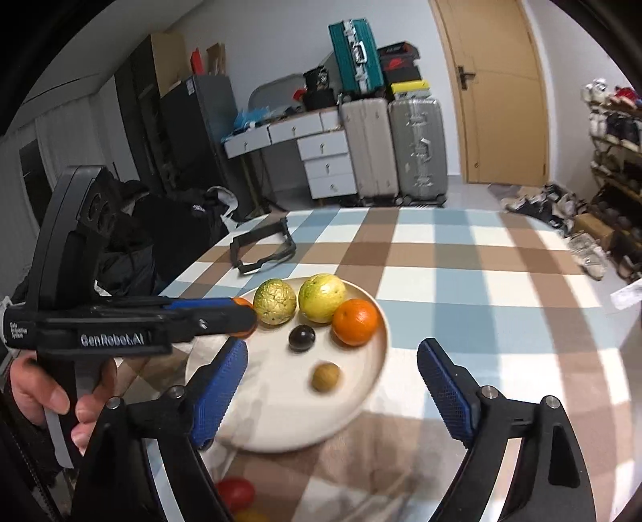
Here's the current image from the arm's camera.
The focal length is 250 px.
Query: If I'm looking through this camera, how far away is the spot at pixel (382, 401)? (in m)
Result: 0.174m.
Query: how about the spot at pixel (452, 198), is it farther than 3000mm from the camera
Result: Nope.
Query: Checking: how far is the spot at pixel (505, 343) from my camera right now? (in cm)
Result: 18.2cm.
